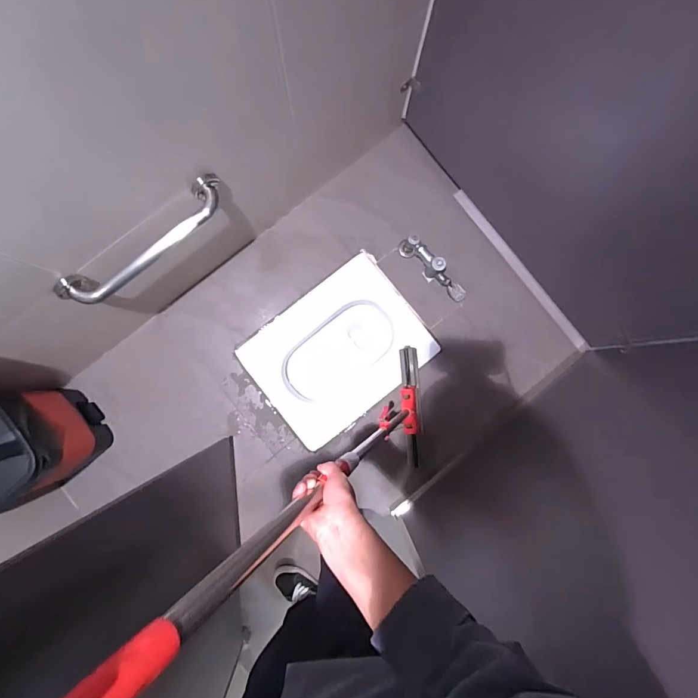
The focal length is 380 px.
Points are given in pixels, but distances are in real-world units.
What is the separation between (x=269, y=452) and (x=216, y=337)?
40.2 cm

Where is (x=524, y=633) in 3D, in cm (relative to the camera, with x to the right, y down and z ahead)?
(37.8, 61.4, 83.1)

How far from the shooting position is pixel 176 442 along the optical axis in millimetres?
1215

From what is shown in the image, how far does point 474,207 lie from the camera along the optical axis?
125.1 centimetres

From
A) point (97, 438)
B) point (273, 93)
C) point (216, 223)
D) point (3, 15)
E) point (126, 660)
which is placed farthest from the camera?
point (97, 438)

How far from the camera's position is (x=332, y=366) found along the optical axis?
1.282 meters

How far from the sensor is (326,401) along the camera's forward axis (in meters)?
1.264

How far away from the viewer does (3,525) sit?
962 millimetres

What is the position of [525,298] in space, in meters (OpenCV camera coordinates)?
(0.565, -0.162, 1.242)

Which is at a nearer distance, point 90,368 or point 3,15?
point 3,15

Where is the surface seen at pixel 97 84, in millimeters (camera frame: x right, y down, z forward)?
(-426, -448, 646)

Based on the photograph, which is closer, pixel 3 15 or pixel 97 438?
pixel 3 15

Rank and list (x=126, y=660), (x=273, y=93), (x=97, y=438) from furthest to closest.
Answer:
(x=97, y=438) > (x=273, y=93) > (x=126, y=660)

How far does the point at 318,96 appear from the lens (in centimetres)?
100.6

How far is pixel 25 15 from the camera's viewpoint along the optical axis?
1.766 feet

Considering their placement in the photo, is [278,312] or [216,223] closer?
[216,223]

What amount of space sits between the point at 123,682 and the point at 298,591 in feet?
3.557

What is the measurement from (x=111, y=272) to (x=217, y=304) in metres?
0.376

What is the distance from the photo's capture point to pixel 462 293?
1.206 m

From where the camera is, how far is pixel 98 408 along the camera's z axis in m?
1.193

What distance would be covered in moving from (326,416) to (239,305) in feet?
1.485

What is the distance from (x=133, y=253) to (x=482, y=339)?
1033 mm

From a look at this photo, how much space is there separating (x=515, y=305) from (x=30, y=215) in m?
1.252
